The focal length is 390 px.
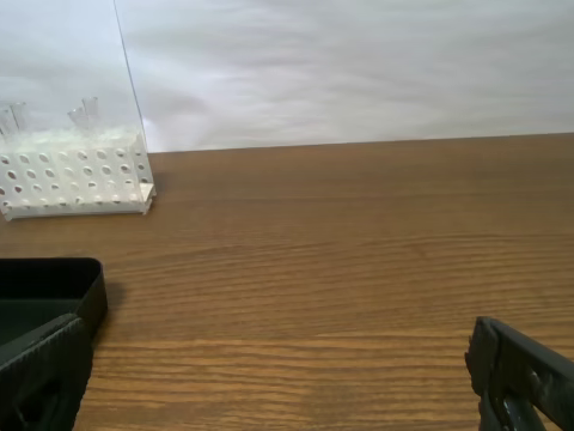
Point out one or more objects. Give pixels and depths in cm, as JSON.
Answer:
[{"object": "rack", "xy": [66, 174], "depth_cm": 44.1}]

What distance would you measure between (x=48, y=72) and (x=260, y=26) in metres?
0.316

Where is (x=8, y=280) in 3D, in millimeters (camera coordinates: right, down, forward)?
(-246, 58, 337)

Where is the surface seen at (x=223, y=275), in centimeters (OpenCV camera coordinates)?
(-6.1, 5.8, 37.4)

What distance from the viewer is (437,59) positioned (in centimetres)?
56.7

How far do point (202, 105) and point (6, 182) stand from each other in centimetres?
27.9

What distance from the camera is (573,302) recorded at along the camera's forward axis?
0.331m

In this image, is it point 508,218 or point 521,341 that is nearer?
point 521,341

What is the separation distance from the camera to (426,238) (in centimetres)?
41.1

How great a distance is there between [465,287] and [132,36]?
1.722 ft

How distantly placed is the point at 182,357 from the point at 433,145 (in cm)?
49.0

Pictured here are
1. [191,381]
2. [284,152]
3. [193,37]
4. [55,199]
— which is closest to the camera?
[191,381]

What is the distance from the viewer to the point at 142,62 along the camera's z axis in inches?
22.06

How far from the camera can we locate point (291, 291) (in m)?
0.352

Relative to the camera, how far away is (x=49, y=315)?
33.2 centimetres

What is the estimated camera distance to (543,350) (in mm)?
80

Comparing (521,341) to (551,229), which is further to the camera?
(551,229)

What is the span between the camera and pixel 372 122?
0.613m
